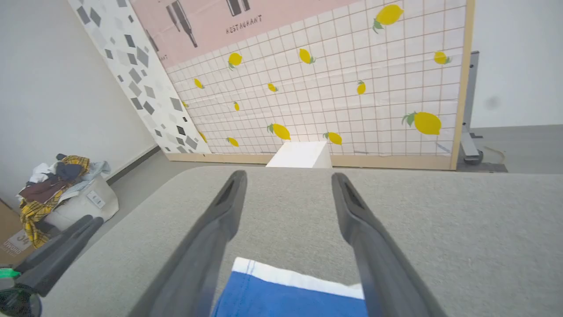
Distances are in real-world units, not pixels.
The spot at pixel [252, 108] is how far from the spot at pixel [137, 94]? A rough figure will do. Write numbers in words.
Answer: eighty-seven centimetres
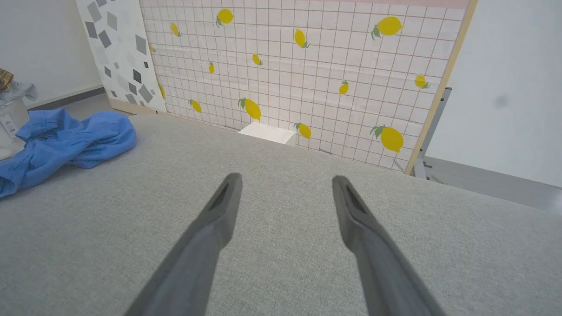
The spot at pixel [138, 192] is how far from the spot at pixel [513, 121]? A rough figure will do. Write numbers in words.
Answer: one hundred thirteen centimetres
